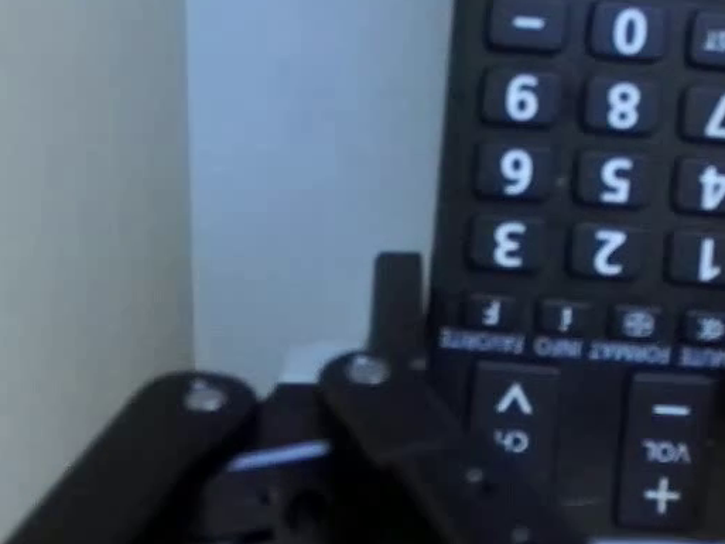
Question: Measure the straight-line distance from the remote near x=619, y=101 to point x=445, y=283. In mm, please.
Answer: 37 mm.

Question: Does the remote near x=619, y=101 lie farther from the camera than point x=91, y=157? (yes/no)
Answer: No.

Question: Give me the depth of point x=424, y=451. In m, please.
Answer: 0.102 m.

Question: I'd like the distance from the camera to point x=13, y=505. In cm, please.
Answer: 23.0 cm.

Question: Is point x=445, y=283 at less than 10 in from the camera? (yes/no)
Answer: Yes.

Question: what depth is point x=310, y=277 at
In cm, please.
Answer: 34.9 cm.

